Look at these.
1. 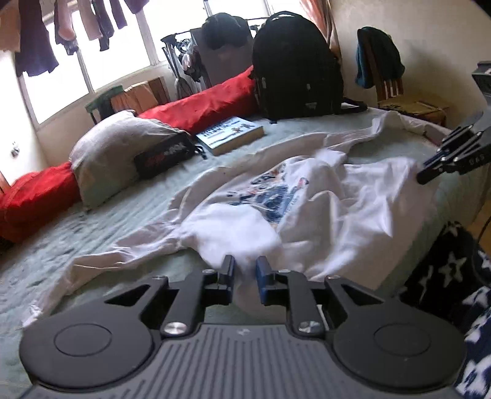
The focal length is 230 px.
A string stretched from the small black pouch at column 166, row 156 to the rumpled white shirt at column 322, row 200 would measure 57.3 cm.
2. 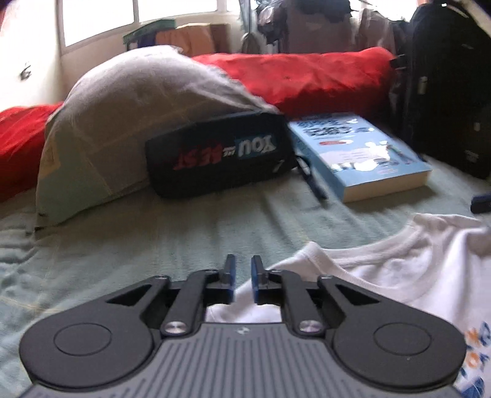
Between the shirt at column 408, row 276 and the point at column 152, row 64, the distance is 50.7 cm.
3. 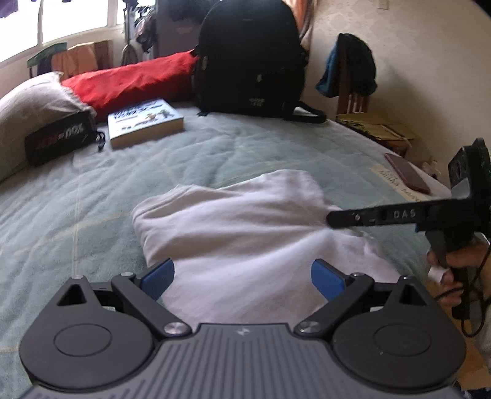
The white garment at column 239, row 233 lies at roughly 22.1 cm from the camera.
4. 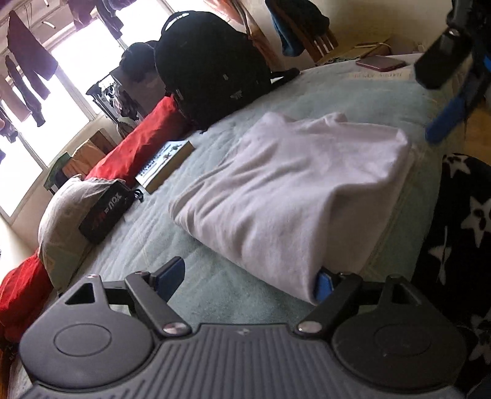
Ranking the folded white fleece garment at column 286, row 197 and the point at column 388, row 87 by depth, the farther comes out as the point at column 388, row 87.
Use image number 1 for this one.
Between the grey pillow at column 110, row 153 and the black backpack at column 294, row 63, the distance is 74.3 cm.
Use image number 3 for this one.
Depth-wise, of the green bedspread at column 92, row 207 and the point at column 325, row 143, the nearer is the green bedspread at column 92, row 207.
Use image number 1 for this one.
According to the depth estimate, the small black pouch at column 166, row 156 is 71.0 cm from the camera.
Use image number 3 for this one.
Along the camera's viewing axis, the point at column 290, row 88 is 62.7 cm out.
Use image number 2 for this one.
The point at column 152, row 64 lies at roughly 34.7 cm from the camera.
